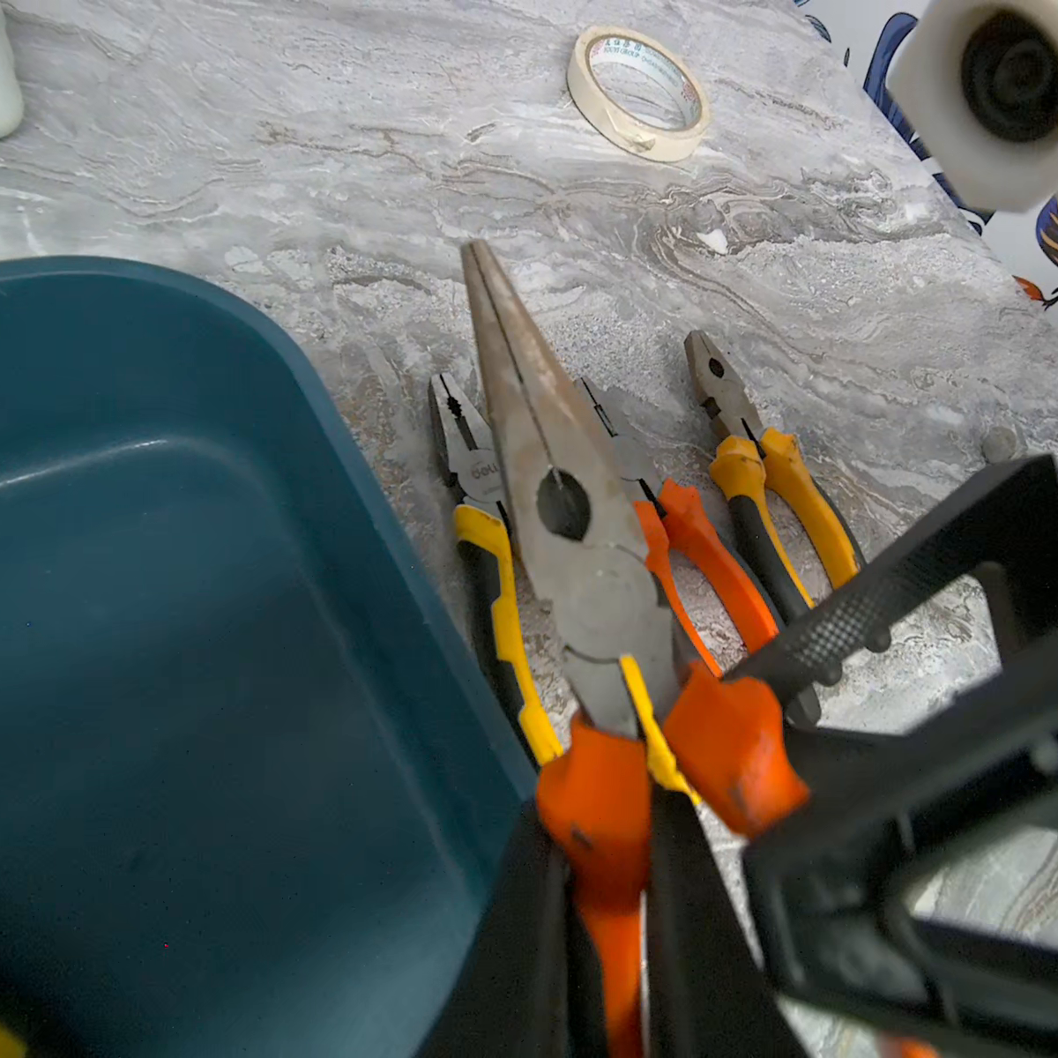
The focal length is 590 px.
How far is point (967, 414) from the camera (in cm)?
38.3
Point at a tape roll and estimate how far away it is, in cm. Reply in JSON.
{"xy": [616, 68], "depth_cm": 38.9}
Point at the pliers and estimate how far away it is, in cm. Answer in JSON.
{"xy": [757, 457], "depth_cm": 26.8}
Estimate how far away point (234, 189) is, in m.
0.246
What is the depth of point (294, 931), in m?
0.157
